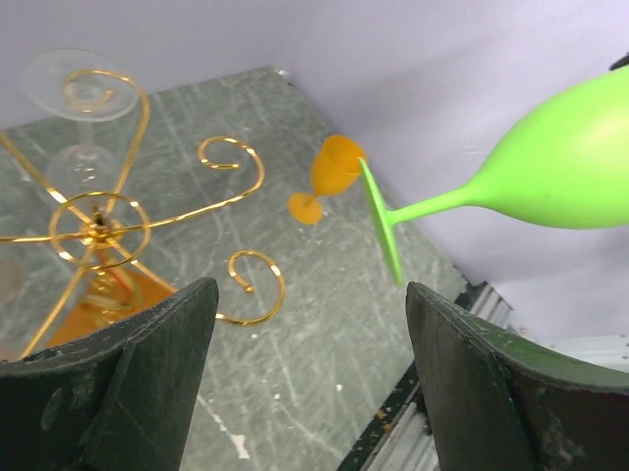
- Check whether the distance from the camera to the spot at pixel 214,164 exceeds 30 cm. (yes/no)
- Yes.
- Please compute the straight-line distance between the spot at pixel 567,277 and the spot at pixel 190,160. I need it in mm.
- 773 mm or so.
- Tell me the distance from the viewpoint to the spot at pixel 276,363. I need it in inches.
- The spot at pixel 276,363 sits about 23.0 in away.
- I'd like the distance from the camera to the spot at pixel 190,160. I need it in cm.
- 69.7 cm, roughly.
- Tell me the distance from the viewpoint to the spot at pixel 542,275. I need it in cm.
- About 80.1 cm from the camera.
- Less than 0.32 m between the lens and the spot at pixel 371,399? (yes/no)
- No.
